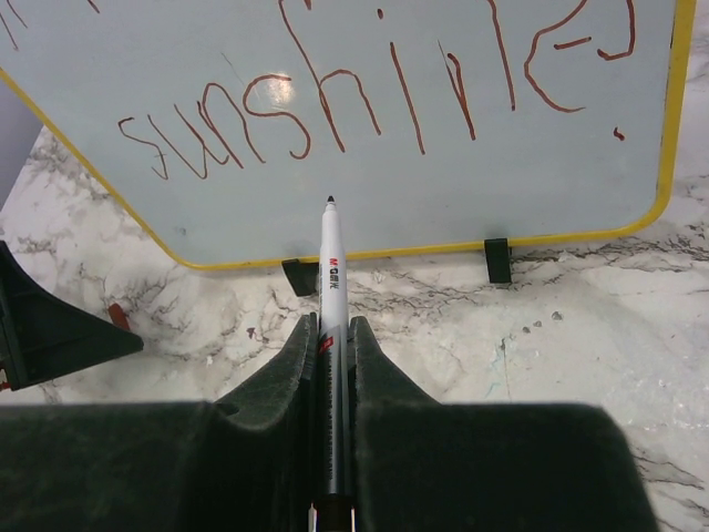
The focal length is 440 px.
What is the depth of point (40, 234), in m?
0.54
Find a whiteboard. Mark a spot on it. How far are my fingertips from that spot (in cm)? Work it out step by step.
Where the fingertips would meet: pixel (340, 326), depth ≈ 14.9 cm
Whiteboard: pixel (456, 122), depth ≈ 20.9 cm
Ahead = object depth - fingertip depth = 20.9 - 14.9 = 6.0 cm
Right of the fingertips ≈ 5.4 cm
Down from the fingertips ≈ -9.0 cm
Distance = √(ahead² + right² + down²) = √(6.0² + 5.4² + (-9.0)²) = 12.1 cm
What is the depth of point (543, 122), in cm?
19.7
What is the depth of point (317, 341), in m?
0.12
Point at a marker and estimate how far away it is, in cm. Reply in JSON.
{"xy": [334, 482], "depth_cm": 9.1}
